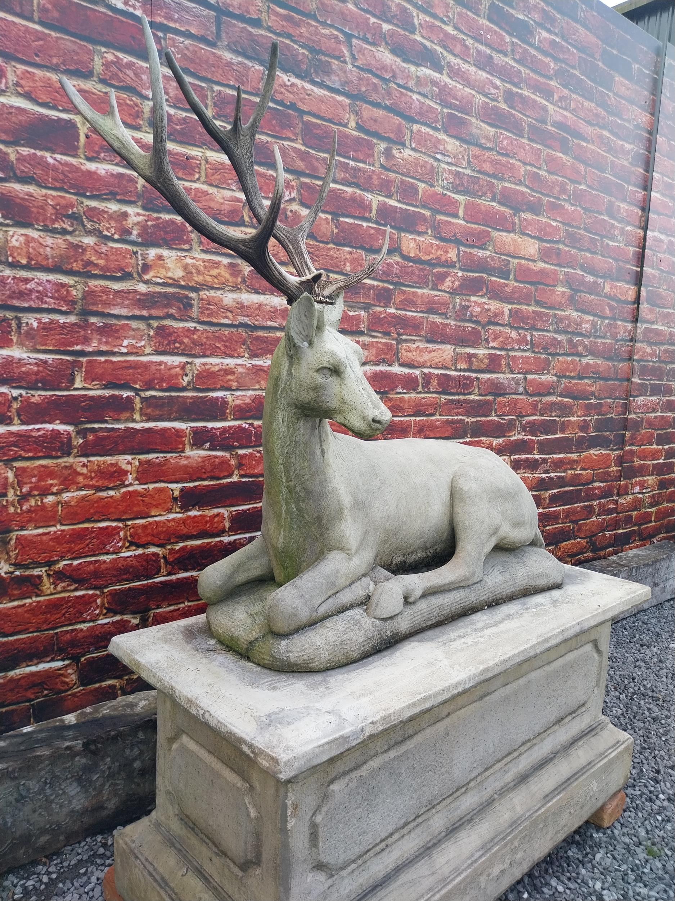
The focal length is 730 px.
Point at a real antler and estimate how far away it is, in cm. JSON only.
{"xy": [244, 170], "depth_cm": 161.9}
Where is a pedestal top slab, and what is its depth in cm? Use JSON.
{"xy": [366, 684], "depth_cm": 150.9}
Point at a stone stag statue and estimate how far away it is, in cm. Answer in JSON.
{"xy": [322, 467], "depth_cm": 165.2}
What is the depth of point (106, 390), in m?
2.010
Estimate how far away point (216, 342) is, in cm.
221.5
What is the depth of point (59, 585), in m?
1.973
